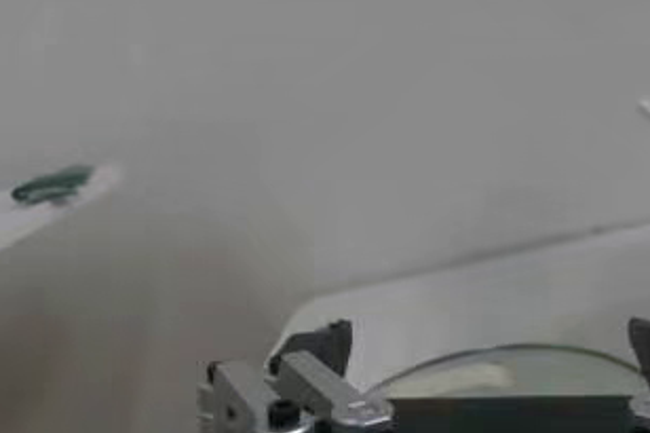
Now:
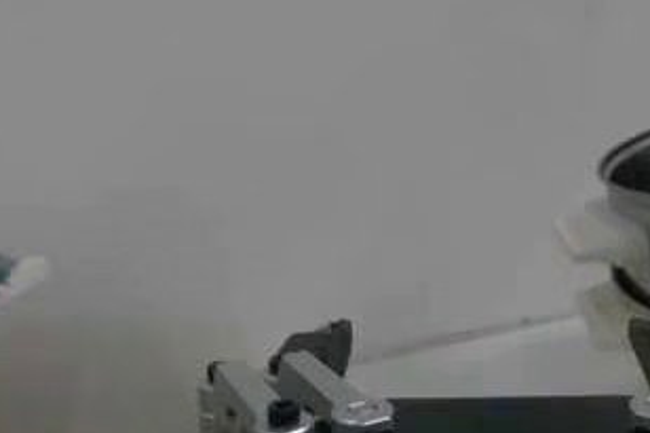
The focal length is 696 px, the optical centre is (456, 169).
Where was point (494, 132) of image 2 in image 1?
[564, 31]
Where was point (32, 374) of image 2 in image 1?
[115, 283]
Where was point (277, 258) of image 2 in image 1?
[344, 167]
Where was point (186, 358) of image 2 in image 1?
[259, 267]
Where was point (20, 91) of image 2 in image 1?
[87, 2]
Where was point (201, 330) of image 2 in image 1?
[272, 240]
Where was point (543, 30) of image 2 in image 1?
out of view
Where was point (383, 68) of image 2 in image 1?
out of view
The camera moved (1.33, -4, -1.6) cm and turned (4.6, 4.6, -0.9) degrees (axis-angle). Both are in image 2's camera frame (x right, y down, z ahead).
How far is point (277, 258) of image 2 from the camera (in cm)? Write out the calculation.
Same point in image 1: (344, 167)
Lens distortion: small
Without the rotation = (344, 167) rotated by (-4.6, -4.6, 0.9) degrees = (285, 221)
Shift in y = 221 - 258 = -37 px
Pixels from centre = 221 - 169 = 52 px
Depth = (focal length · move down - pixels from centre · move ahead) / shift = (696 · (-4) - 52 · (-1.6)) / (-37) = (-2784 - (-83.2)) / (-37) = -2700.8 / (-37) = 73.0 cm
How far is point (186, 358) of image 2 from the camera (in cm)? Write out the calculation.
Same point in image 1: (259, 267)
Lens distortion: small
Without the rotation = (259, 267) rotated by (-4.6, -4.6, 0.9) degrees = (192, 325)
Shift in y = 325 - 358 = -33 px
Pixels from centre = 325 - 169 = 156 px
Depth = (focal length · move down - pixels from centre · move ahead) / shift = (696 · (-4) - 156 · (-1.6)) / (-33) = (-2784 - (-249.6)) / (-33) = -2534.4 / (-33) = 76.8 cm
